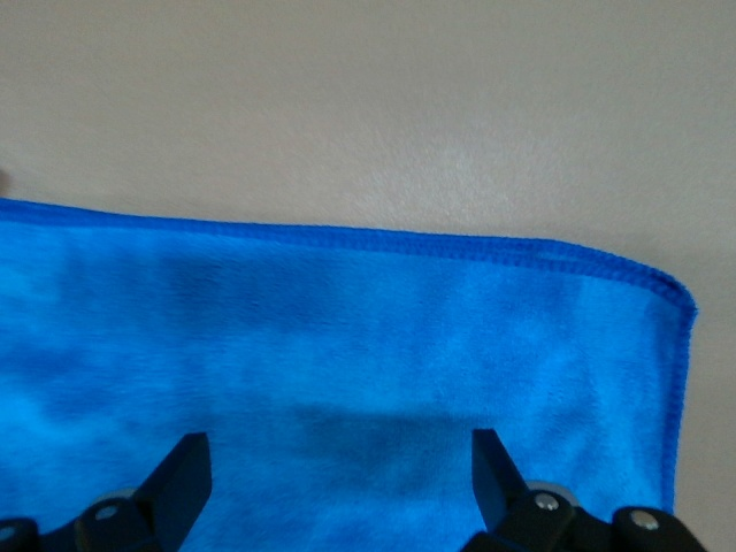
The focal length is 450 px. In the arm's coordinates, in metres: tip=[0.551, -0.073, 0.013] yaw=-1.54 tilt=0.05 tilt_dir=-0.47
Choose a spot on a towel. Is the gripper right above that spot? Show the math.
Towel: at (338, 359)
Spot straight below the gripper: (342, 423)
Offset right in the picture ≈ -0.001 m
Offset up in the picture ≈ 0.027 m
Picture right, in the arm's axes = (cos(yaw), sin(yaw)) = (cos(-1.54), sin(-1.54)) = (0.031, -1.000)
Picture up, in the arm's axes = (-sin(yaw), cos(yaw)) = (1.000, 0.031)
Move = offset right × picture right + offset up × picture up = -0.001 × (0.031, -1.000) + 0.027 × (1.000, 0.031) = (0.027, 0.002) m
Goal = tip + move = (0.551, -0.073) + (0.027, 0.002) = (0.578, -0.071) m
Distance to move = √(0.027² + 0.002²) = 0.027 m
Lined up (within 0.02 m)? 0.027 ≥ 0.02, so no
